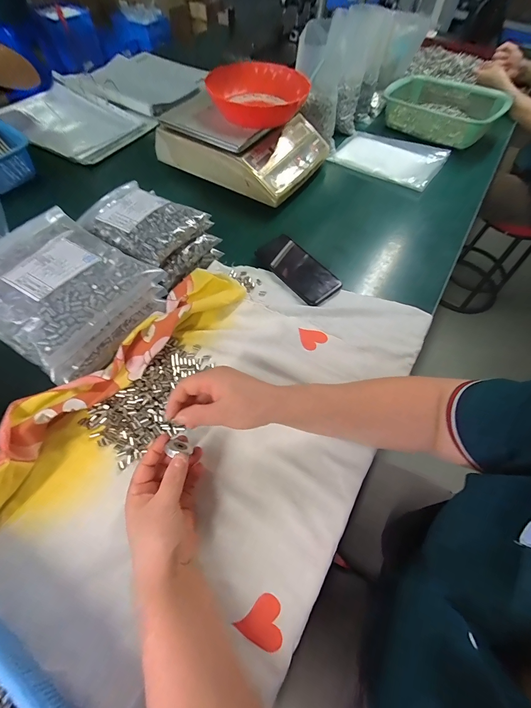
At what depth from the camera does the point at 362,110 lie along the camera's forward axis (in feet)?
2.81

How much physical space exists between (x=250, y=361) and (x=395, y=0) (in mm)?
1630

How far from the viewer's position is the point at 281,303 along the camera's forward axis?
51.5 cm

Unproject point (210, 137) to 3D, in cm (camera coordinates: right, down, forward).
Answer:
(-10.9, -42.9, 60.1)

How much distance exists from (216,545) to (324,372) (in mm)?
262

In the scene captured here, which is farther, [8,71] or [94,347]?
[8,71]

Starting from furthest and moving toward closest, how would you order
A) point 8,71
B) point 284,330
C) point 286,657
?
point 8,71, point 284,330, point 286,657

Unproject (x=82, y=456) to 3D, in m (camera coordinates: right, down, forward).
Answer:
(-0.230, 0.129, 0.383)

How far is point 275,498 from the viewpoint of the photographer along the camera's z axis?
36.6 cm

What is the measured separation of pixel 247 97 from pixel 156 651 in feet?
3.01

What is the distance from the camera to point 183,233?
47.8 cm

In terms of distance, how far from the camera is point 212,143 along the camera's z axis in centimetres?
60.7

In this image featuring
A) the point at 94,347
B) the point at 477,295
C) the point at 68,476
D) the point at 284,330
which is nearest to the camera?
the point at 68,476

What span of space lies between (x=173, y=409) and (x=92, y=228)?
13.64 inches

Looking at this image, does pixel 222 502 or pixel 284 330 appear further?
pixel 284 330

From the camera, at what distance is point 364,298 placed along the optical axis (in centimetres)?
53.4

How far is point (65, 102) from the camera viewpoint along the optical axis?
845 millimetres

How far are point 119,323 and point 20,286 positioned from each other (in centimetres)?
11.6

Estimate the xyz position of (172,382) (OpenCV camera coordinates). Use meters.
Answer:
(-0.132, 0.040, 0.432)

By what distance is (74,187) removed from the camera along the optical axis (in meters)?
0.76

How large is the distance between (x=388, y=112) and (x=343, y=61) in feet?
0.73

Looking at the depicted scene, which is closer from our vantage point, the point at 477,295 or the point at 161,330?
the point at 161,330

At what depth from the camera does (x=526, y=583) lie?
0.16m
